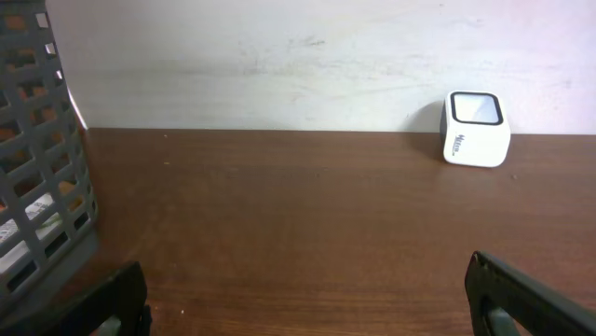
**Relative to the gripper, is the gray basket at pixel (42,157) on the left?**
Yes.

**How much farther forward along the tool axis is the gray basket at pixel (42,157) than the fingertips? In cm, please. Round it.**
Close to 16 cm.

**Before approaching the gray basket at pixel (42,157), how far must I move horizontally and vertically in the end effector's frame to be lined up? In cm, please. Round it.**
Move 22 cm to the left and 3 cm down.

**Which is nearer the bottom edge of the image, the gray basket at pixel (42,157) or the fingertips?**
The fingertips are closer to the bottom edge than the gray basket at pixel (42,157).

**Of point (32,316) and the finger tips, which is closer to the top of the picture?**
The finger tips are nearer the top of the picture than point (32,316).

